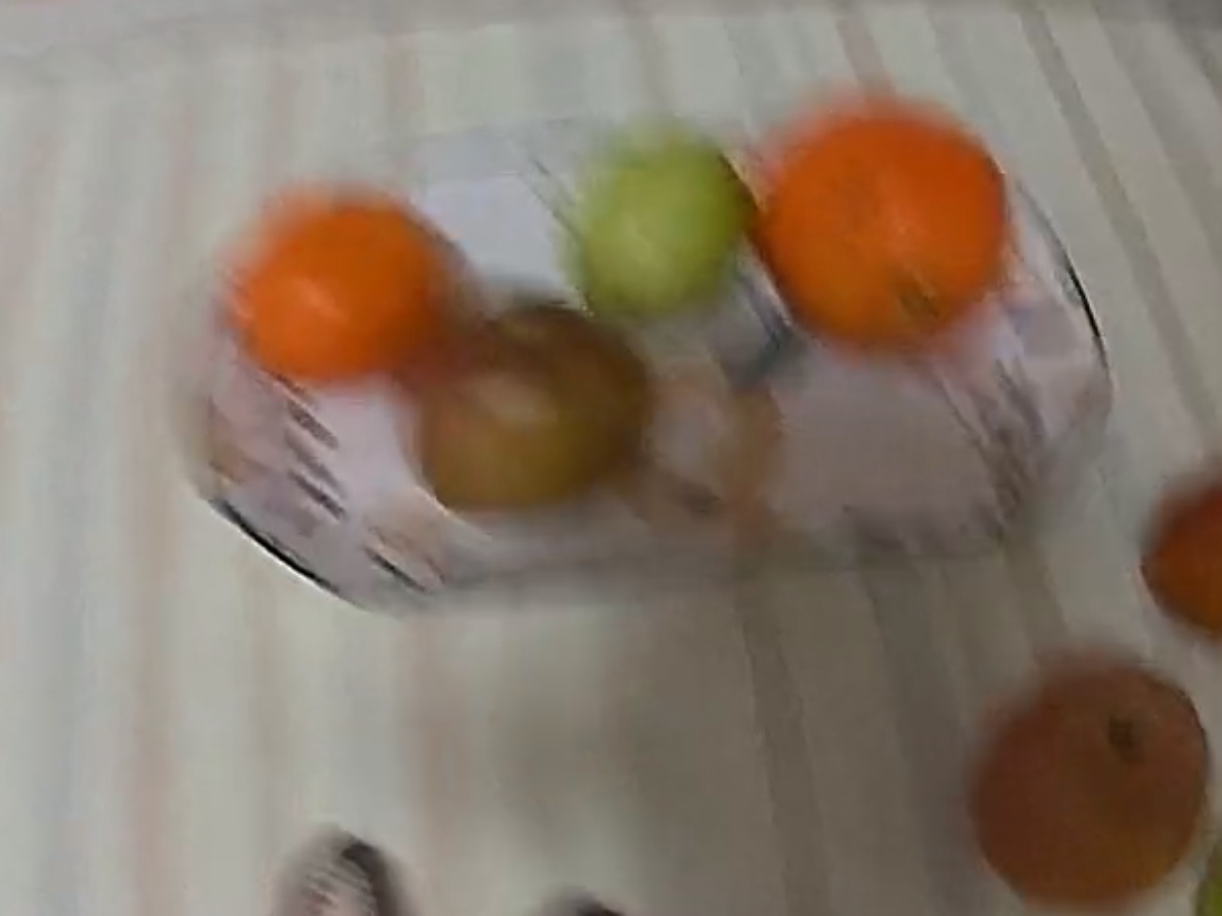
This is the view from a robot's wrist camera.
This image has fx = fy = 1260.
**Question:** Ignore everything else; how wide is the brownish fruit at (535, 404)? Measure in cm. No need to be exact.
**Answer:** 6 cm

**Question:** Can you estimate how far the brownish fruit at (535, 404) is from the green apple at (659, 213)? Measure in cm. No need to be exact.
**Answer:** 7 cm

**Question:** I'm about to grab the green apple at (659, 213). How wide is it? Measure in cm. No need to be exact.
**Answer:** 5 cm

